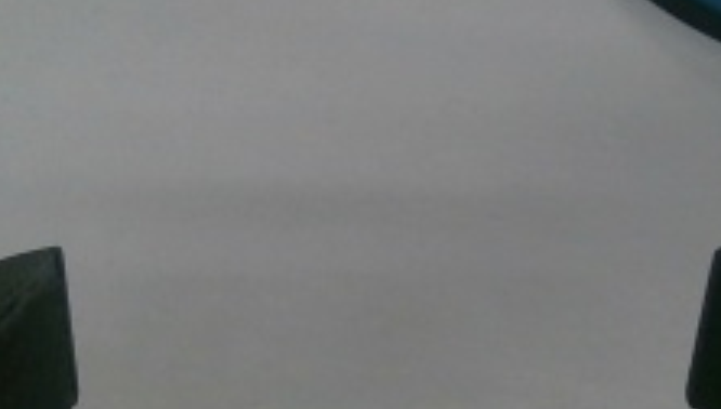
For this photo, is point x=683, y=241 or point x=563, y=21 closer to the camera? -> Point x=683, y=241.
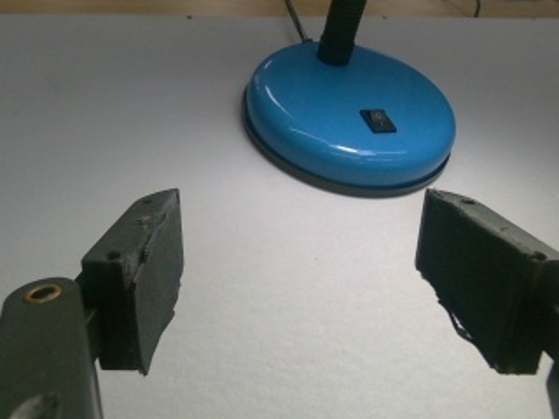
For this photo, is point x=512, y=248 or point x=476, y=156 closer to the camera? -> Point x=512, y=248.
